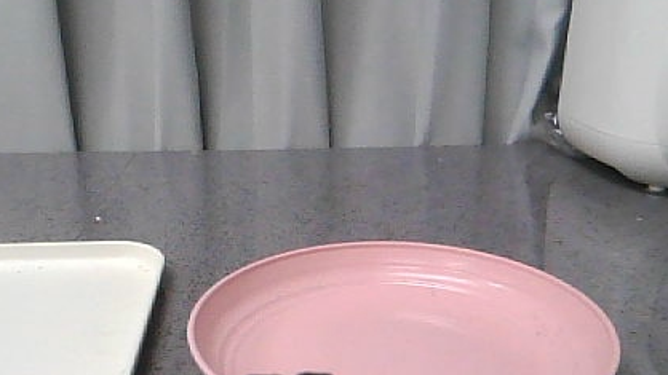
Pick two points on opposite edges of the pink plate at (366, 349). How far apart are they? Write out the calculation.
Physical size ≈ 18.6 cm
Edge pixels: (189, 334), (614, 372)
Apparent size = sqrt((614 - 189)^2 + (372 - 334)^2) = 427 px
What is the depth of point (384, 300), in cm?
44.1
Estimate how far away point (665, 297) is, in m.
0.464
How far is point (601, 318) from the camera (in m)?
0.373
